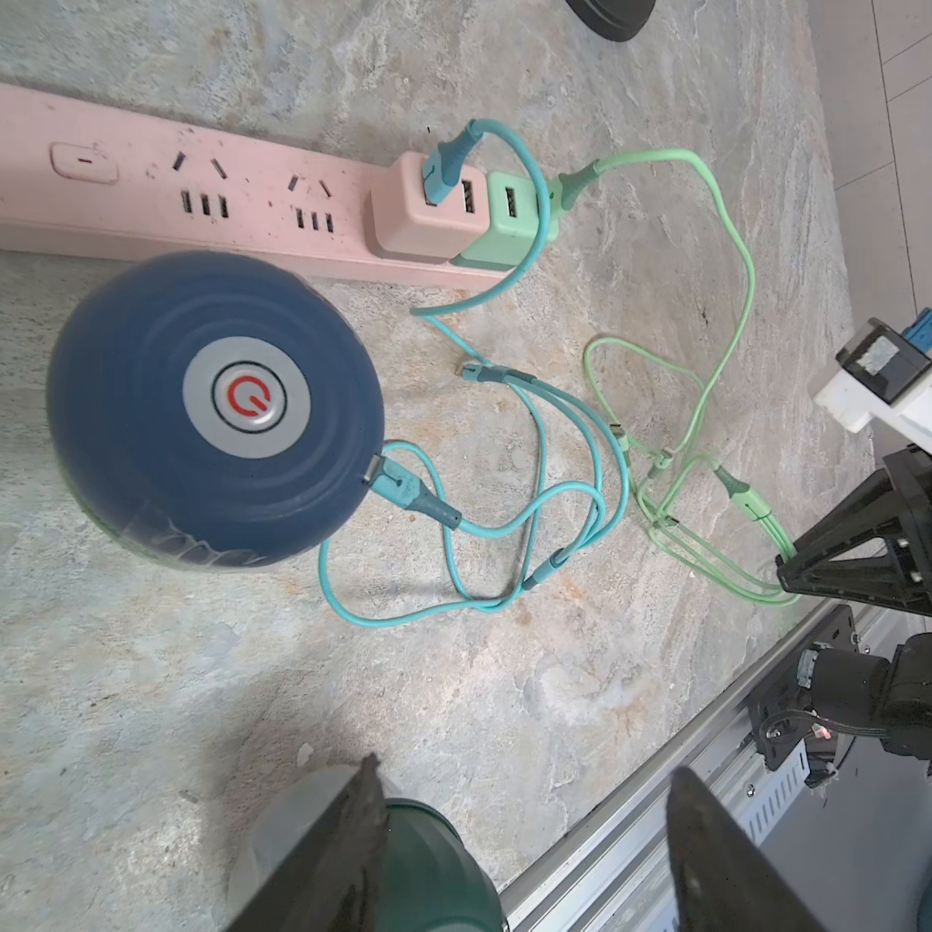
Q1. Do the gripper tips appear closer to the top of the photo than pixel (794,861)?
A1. yes

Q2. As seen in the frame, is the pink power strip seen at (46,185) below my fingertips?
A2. no

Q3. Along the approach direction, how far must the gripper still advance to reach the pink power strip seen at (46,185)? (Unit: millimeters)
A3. approximately 138 millimeters

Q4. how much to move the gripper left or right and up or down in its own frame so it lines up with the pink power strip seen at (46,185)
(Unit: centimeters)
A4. 16 centimeters to the left; 9 centimeters up

